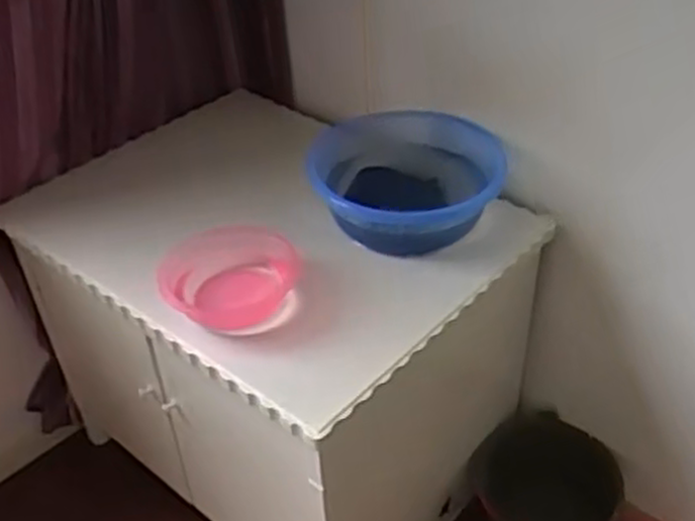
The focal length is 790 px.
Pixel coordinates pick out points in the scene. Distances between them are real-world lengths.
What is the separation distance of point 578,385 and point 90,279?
0.97m

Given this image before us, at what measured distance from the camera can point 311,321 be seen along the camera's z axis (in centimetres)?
120.6

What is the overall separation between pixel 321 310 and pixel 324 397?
0.482 ft

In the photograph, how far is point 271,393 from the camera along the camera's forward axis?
3.826 ft

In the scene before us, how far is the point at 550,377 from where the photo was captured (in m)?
1.63

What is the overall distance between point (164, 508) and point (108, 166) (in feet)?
2.41

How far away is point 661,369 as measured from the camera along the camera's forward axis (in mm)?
1567

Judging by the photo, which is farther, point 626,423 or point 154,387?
point 626,423

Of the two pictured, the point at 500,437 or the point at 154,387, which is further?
the point at 500,437

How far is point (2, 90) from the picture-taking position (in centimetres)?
138.2

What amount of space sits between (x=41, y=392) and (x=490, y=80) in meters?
1.18

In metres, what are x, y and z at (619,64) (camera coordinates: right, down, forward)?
(0.501, -0.362, 1.424)

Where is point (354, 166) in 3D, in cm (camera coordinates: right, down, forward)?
(1.4, -17.2, 144.6)

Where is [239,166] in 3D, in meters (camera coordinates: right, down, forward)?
(-0.184, -0.163, 1.383)

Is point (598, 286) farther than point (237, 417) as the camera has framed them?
Yes

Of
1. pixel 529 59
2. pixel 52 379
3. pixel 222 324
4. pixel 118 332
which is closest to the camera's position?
pixel 222 324

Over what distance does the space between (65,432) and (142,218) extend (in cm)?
71.3

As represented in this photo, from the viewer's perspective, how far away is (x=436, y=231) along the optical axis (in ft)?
4.20

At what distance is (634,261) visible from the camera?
5.108 ft

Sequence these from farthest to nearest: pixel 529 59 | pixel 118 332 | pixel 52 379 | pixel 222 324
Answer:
pixel 52 379 > pixel 529 59 > pixel 118 332 > pixel 222 324

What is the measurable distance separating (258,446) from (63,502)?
633mm

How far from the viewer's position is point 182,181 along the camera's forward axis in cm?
143.6

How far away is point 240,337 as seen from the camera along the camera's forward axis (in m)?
1.19
